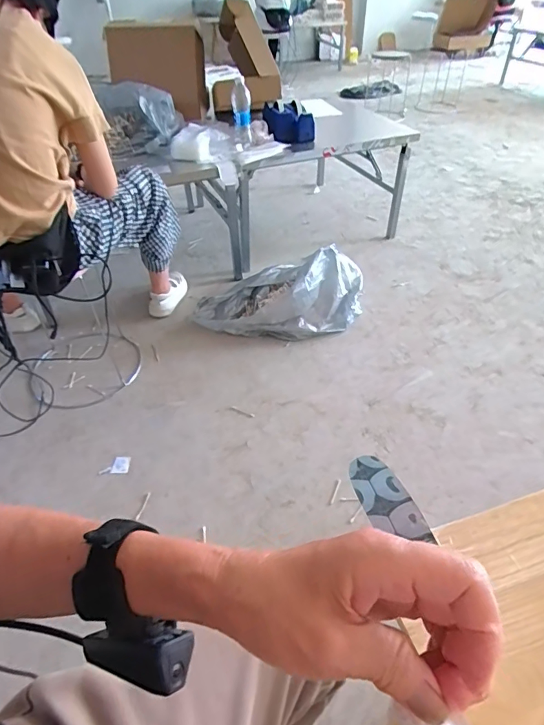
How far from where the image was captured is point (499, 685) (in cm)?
39.6

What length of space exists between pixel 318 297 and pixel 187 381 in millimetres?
521

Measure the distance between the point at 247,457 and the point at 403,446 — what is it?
42.6 centimetres

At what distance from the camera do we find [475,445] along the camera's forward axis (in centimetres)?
118.0

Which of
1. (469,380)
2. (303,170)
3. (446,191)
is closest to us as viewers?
(469,380)

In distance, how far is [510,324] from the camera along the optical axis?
157.0 cm

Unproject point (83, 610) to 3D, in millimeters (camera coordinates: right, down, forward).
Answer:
(-114, 151, 262)

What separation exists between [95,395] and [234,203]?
2.933ft

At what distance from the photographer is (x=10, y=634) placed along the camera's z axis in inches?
28.96

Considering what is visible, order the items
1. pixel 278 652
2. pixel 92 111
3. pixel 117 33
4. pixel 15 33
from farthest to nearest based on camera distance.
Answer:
pixel 117 33, pixel 92 111, pixel 15 33, pixel 278 652

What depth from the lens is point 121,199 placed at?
1.166 meters

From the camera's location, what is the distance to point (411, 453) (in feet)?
3.820

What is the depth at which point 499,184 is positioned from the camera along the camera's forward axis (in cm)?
241.7

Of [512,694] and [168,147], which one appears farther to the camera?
[168,147]

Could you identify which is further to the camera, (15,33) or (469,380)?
(469,380)

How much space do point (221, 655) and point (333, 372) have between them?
102.2 centimetres

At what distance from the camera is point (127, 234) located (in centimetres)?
124.5

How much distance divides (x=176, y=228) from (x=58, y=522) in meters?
1.361

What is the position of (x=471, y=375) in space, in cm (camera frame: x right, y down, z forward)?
(63.5, 4.0, 137.2)

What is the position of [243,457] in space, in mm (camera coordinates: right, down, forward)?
(-78, 257, 1171)

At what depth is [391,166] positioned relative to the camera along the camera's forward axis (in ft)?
7.763

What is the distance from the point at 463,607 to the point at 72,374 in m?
1.417
